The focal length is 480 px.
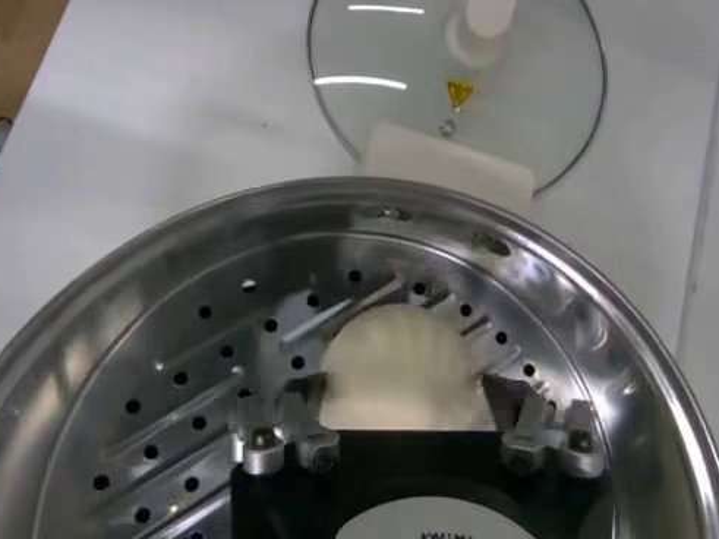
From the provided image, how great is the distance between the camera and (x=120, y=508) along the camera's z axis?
0.731 ft

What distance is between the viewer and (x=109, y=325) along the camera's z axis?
206mm

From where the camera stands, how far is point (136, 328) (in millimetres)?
229

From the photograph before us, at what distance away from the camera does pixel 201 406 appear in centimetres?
23.4

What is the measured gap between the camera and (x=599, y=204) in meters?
0.436

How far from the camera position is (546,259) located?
0.194 meters

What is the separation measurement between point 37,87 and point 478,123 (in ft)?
1.226

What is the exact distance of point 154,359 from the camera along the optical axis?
0.234m

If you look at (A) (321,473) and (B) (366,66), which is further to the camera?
(B) (366,66)

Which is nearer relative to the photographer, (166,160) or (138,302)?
(138,302)

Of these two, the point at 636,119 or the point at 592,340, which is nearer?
the point at 592,340

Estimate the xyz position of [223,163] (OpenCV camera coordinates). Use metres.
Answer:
(-0.113, -0.089, 0.407)

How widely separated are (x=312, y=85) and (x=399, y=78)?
0.256 ft

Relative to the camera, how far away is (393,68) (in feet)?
1.422

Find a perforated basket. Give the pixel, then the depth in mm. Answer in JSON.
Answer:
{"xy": [189, 396], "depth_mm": 235}

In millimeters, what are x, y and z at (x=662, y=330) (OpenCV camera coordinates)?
(278, 56, 422)

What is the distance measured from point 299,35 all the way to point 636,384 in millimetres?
388

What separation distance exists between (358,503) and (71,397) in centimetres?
14.9
